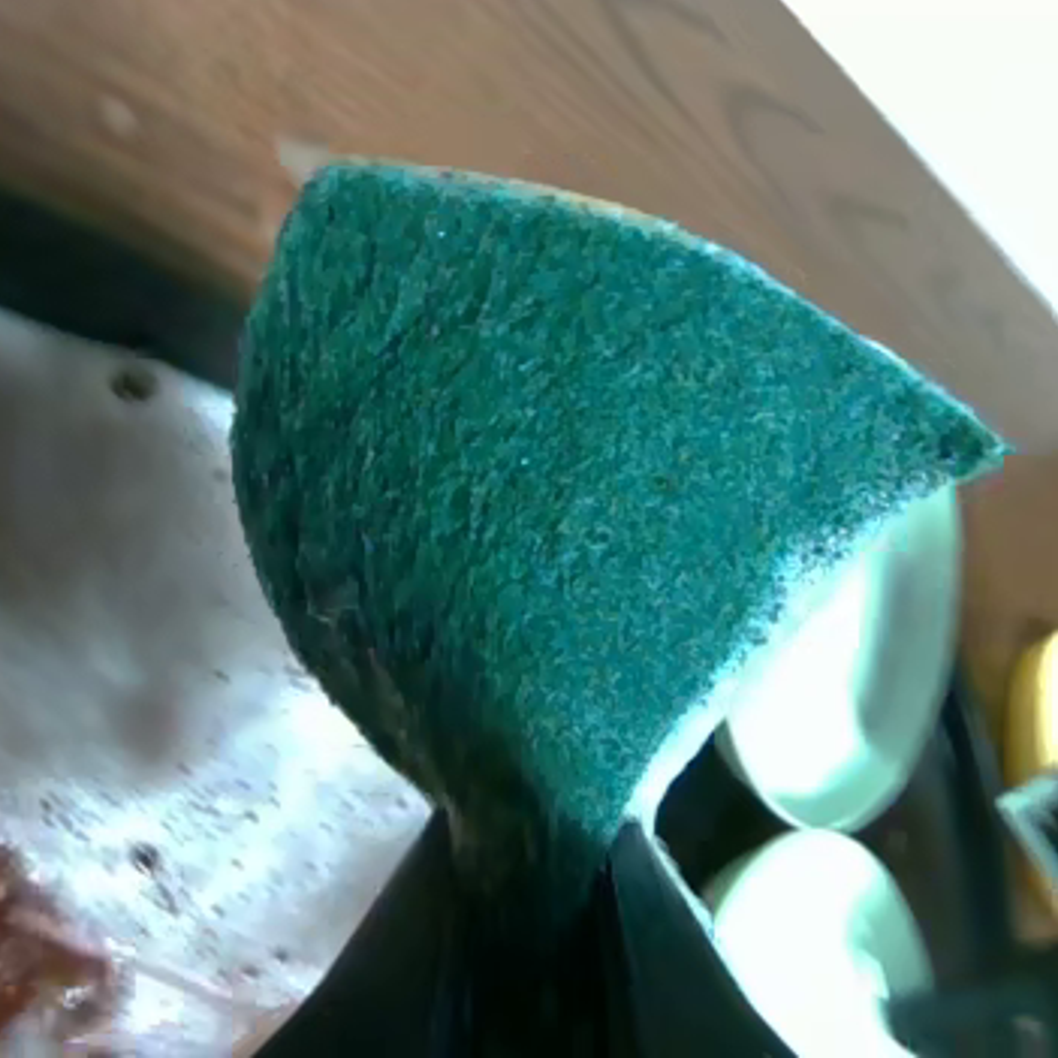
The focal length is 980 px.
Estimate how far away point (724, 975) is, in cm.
6.3
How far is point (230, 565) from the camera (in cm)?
22.3
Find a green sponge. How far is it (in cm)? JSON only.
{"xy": [577, 441], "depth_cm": 8.7}
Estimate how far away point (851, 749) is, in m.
0.405
